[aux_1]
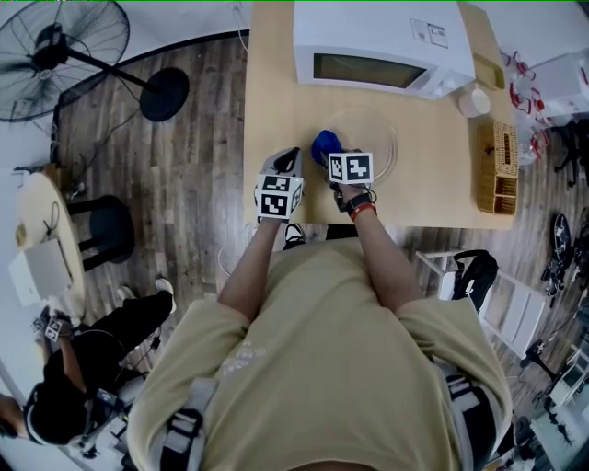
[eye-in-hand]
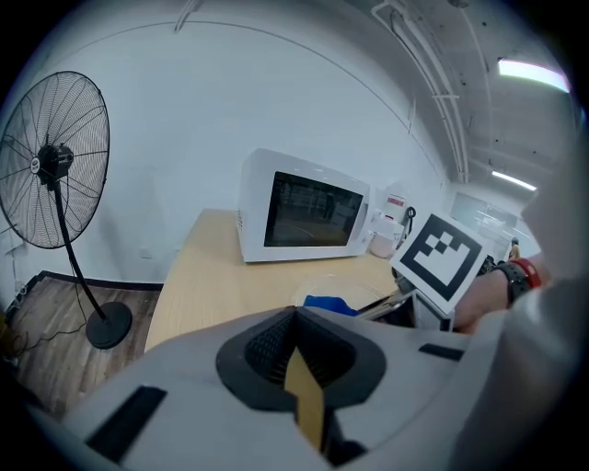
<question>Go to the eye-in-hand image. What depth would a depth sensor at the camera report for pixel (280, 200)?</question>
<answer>It's roughly 28.7 cm from the lens.</answer>
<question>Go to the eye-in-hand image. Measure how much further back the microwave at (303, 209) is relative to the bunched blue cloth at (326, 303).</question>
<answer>About 14.9 cm further away.</answer>
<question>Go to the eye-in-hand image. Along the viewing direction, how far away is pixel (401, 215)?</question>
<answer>I'd estimate 157.6 cm.</answer>
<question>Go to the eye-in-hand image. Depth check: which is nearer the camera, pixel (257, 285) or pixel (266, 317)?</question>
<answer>It looks like pixel (266, 317) is nearer.</answer>
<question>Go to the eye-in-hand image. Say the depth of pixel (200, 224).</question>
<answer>Maybe 49.5 cm.</answer>
